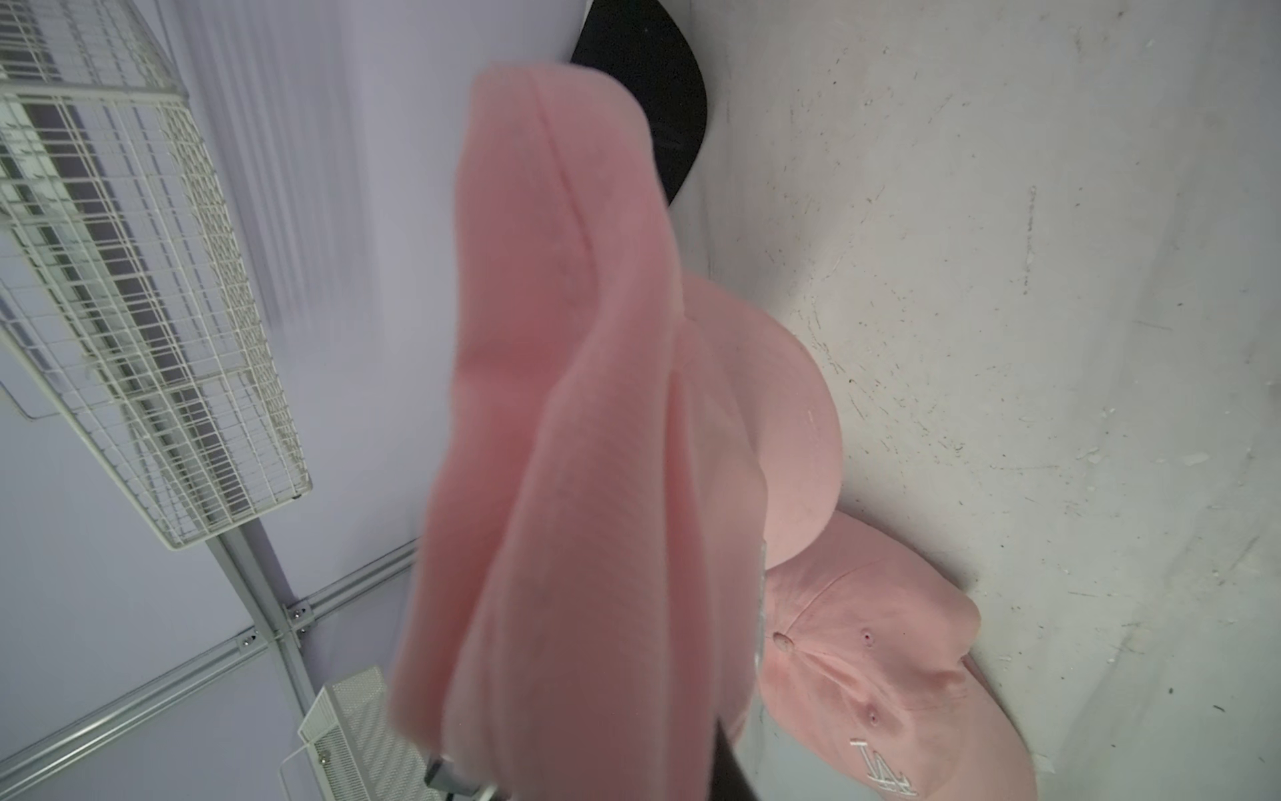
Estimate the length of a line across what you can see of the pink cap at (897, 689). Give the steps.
Physical size ≈ 15.9 cm
Endpoints: (832, 766), (972, 603)
Apparent size = √((972 − 832)² + (766 − 603)²) = 215 px
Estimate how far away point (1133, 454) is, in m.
0.25
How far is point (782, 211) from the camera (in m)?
0.35
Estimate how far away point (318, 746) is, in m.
0.59
